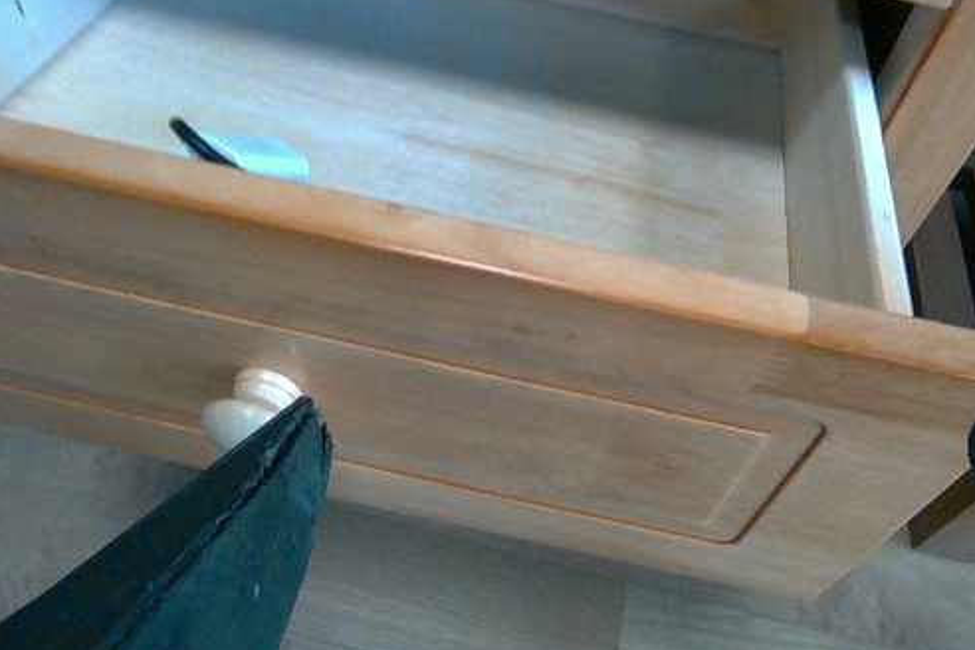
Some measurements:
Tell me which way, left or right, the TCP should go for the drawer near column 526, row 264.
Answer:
The side of the gripper that the drawer near column 526, row 264 is on is the left.
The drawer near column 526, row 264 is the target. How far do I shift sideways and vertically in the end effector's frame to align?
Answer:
To line the gripper up with the drawer near column 526, row 264 in its own frame, it should move 17 mm left and 26 mm down.
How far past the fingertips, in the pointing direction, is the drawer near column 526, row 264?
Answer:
The drawer near column 526, row 264 lies ahead of the gripper tips, along the gripper axis, by 80 mm.
